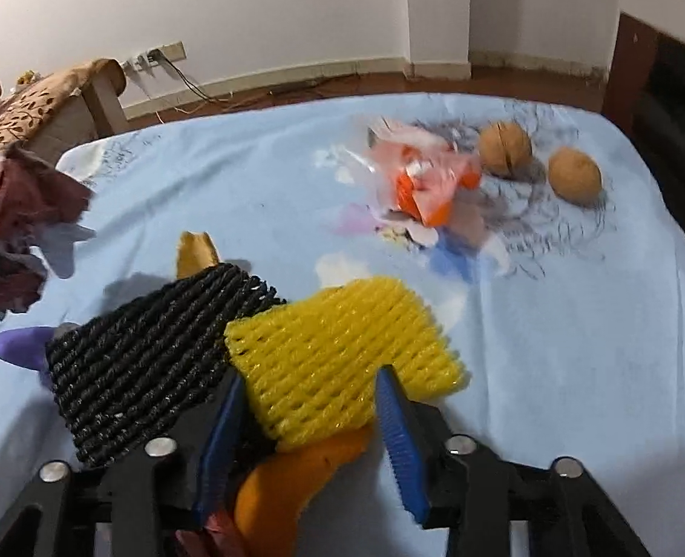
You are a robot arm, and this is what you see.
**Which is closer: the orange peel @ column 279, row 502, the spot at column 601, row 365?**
the orange peel @ column 279, row 502

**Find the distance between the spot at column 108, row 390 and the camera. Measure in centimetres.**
11cm

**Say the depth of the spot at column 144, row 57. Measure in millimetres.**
1283mm

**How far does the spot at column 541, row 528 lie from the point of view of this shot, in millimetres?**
58mm

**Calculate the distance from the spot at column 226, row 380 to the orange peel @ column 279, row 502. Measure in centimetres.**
4cm

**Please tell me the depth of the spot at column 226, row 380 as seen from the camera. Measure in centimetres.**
11cm

